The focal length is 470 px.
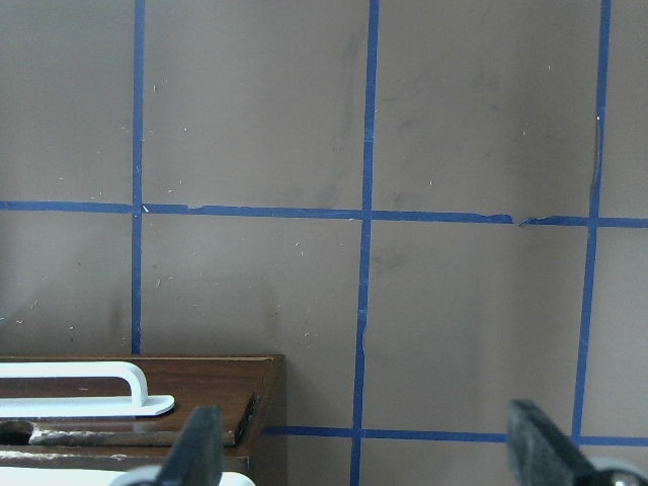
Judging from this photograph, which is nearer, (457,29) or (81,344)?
(457,29)

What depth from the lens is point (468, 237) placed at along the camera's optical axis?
0.497 metres

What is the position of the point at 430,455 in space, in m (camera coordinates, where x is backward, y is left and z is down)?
(-0.517, -0.116, 0.231)

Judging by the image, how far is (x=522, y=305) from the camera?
0.502m

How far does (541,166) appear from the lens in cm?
49.0

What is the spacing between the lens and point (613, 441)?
51.3cm

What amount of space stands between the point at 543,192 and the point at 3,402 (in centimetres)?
52.3

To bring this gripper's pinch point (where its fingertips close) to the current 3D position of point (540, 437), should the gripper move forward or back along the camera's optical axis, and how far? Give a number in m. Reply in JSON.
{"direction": "back", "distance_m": 0.038}

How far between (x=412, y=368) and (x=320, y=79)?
321 millimetres

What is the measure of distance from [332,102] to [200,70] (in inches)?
5.52

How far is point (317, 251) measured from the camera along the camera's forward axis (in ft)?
1.642

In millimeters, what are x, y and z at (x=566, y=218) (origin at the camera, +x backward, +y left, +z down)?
(-494, -254, -28)

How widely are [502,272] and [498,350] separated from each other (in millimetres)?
85

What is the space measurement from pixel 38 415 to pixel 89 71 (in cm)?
34.0

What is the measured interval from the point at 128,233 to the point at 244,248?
0.125 metres

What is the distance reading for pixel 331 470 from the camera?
0.519 meters

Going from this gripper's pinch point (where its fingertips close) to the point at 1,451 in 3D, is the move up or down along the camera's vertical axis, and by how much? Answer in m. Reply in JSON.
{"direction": "down", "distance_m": 0.076}

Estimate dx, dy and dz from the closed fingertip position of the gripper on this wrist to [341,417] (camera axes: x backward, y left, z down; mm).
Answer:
(-354, -6, 131)

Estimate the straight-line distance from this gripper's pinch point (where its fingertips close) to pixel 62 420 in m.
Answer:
0.293

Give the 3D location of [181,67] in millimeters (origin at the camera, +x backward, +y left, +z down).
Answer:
(-487, 149, -184)

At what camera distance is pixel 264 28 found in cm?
48.2

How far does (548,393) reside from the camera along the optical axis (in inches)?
20.05

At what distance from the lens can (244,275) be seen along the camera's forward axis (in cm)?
50.4
